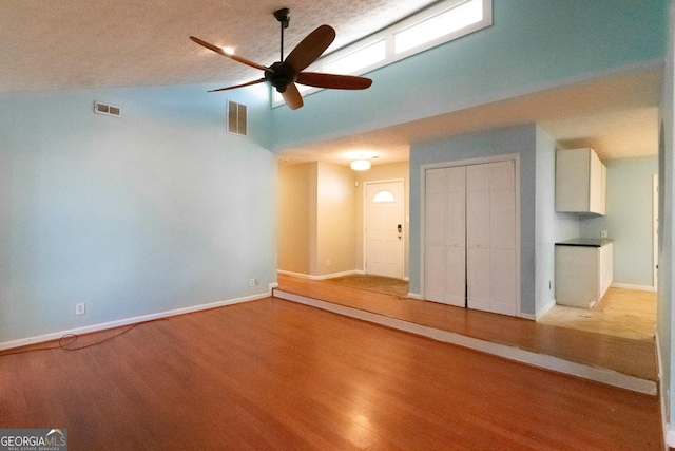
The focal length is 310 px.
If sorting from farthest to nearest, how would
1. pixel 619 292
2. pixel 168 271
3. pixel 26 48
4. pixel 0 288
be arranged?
pixel 619 292 > pixel 168 271 > pixel 0 288 > pixel 26 48

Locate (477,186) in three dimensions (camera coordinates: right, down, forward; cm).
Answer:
(195, -55, 438)

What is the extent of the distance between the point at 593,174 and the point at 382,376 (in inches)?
168

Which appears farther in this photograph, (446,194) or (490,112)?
(446,194)

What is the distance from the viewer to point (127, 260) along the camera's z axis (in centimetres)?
412

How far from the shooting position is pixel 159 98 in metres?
4.38

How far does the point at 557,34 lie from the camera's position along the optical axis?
2.85 meters

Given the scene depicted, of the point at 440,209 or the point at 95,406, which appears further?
the point at 440,209

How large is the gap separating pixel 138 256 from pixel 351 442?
12.1ft

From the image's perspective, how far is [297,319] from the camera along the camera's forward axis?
4406 mm

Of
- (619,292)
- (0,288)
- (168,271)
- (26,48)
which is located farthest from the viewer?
(619,292)

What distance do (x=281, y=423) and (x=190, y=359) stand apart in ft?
4.82

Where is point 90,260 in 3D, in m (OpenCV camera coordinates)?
(-3.03, 0.43, 3.83)

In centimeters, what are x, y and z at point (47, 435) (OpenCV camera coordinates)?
(-186, 135, 201)

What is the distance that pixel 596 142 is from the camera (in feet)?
15.3

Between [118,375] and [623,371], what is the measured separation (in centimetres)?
432

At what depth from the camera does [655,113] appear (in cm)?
347

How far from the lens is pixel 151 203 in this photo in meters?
4.31

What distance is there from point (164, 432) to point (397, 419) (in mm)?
1539

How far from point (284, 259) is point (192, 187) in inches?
122

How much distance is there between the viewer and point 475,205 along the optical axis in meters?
4.41

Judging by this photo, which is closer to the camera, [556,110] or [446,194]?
[556,110]

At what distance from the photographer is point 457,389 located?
256 centimetres
